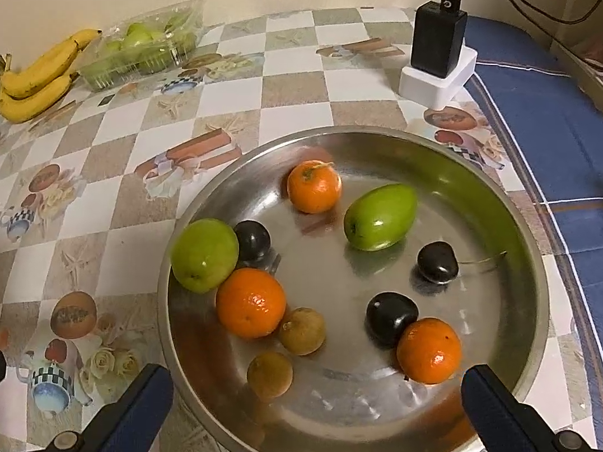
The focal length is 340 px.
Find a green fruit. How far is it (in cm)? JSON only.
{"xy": [379, 216], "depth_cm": 20.4}
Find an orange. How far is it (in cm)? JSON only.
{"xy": [249, 297], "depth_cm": 18.4}
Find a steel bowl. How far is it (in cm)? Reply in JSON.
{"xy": [351, 426], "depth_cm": 18.2}
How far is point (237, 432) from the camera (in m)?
0.16
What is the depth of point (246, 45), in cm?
37.5
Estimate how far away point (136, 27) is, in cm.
37.4
